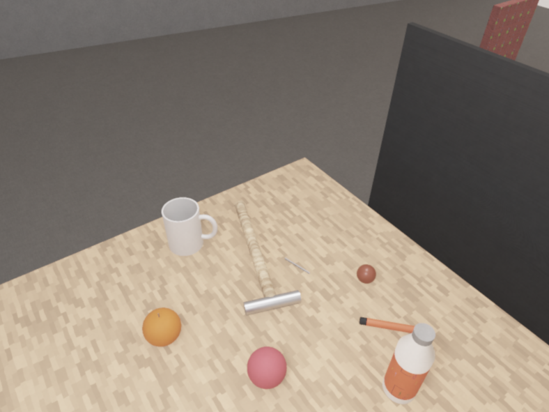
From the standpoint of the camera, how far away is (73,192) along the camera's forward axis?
2090 millimetres

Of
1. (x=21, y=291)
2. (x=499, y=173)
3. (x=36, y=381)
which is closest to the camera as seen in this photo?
(x=36, y=381)

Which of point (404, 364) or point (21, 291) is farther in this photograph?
point (21, 291)

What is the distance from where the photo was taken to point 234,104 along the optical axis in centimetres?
277.0

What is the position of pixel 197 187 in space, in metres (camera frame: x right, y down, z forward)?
(-0.385, -0.094, 2.139)

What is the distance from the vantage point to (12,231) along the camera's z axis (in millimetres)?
1885

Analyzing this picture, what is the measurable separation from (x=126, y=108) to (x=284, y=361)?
2.389m

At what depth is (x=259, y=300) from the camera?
819 millimetres

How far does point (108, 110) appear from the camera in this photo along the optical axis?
268.7 cm

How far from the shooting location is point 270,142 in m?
2.450

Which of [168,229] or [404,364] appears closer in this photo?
[404,364]

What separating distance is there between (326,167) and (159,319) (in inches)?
65.33

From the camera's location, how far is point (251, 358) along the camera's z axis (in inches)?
27.52

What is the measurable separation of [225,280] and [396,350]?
14.82 inches

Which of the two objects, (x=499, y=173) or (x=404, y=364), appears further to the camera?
(x=499, y=173)

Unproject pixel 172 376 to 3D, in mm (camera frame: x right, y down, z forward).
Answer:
(-175, 292, 731)

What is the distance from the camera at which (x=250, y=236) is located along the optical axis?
3.108ft

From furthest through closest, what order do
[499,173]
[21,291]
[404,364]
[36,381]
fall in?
1. [499,173]
2. [21,291]
3. [36,381]
4. [404,364]

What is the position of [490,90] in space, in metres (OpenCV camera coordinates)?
(0.534, -0.285, 1.057)

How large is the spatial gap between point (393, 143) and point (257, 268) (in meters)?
0.742

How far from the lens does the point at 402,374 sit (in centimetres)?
65.1

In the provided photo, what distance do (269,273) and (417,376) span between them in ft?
1.194

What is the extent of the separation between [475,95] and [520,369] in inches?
26.38
